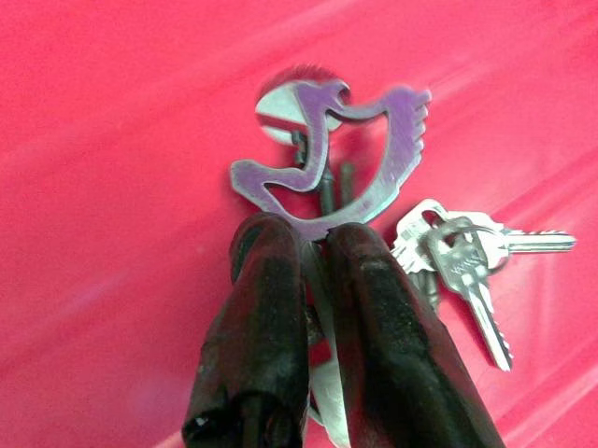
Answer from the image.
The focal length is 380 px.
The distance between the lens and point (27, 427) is 100 mm.
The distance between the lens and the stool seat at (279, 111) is 117 mm.
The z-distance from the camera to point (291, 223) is 99 mm.
